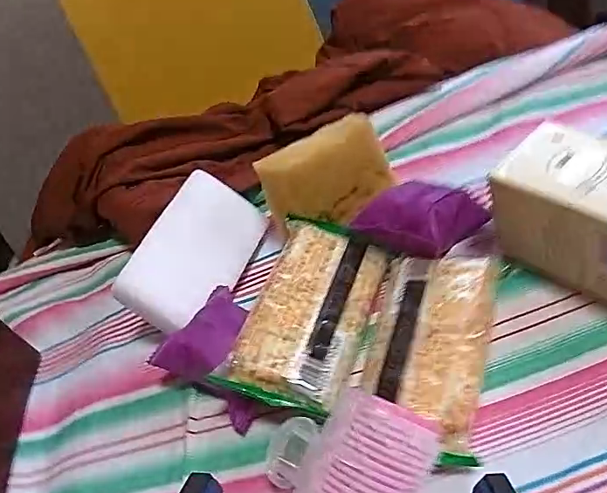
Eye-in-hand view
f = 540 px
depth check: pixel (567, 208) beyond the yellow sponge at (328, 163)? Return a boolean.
false
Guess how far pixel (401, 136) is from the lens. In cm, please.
about 35 cm
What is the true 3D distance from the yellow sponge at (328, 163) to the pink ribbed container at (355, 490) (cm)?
about 18 cm
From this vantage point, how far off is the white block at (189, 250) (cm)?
about 29 cm
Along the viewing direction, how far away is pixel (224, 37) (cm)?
about 84 cm
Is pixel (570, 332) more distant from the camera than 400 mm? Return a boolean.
false
